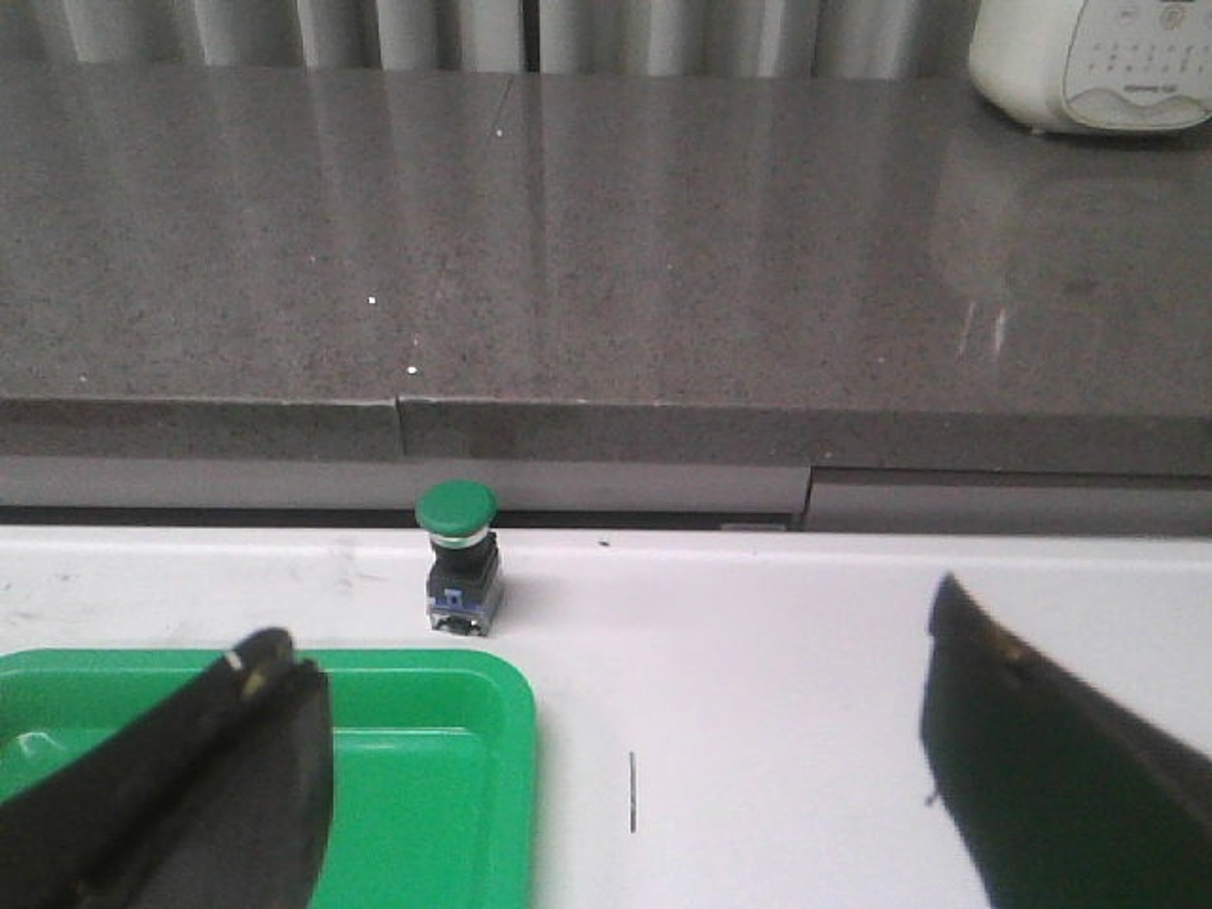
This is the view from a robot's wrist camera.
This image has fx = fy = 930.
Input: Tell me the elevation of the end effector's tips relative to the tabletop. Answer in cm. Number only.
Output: 27.5
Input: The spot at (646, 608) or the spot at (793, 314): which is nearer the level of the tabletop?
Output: spot at (646, 608)
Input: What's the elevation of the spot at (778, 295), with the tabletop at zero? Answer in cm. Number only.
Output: 9.1
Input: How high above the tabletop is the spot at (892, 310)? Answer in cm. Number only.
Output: 9.1
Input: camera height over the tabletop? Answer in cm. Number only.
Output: 36.9
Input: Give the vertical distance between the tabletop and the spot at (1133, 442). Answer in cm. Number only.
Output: 7.4
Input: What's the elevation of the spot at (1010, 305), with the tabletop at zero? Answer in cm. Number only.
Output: 9.0
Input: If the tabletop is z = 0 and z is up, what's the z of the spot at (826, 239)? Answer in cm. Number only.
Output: 9.0
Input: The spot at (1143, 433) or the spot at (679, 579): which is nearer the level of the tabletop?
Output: spot at (679, 579)
